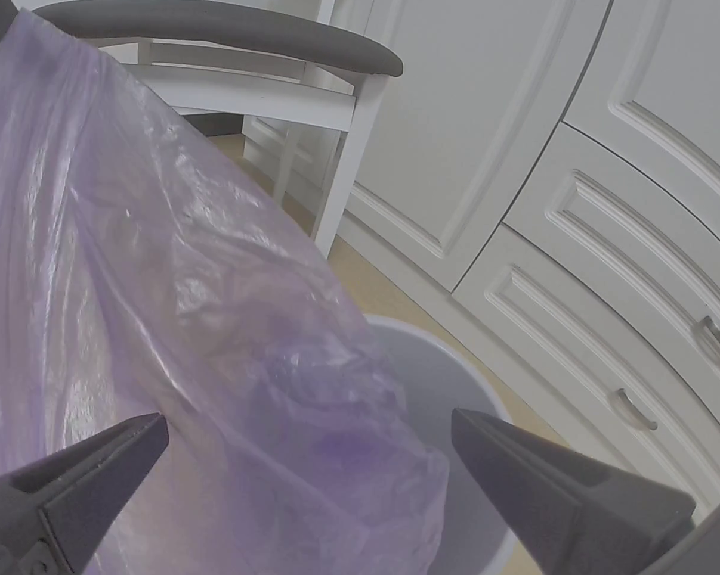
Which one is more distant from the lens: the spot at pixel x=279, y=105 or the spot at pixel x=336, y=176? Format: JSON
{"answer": "spot at pixel x=336, y=176"}
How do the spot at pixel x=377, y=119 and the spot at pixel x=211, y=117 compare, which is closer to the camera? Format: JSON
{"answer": "spot at pixel x=377, y=119"}
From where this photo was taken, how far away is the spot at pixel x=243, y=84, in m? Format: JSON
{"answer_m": 0.240}
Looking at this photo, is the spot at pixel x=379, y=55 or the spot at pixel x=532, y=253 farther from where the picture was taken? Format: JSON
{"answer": "spot at pixel x=532, y=253"}
